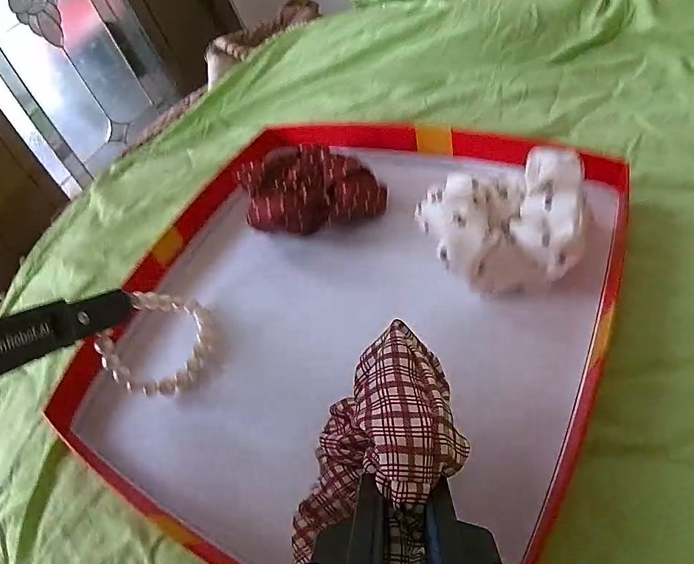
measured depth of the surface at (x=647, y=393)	15.5 centimetres
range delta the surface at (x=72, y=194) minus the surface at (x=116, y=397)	61.0 centimetres
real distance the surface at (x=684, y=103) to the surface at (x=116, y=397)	47.7 centimetres
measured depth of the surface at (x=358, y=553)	7.8 centimetres
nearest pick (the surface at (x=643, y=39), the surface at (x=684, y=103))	The surface at (x=684, y=103)
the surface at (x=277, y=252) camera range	27.6 centimetres
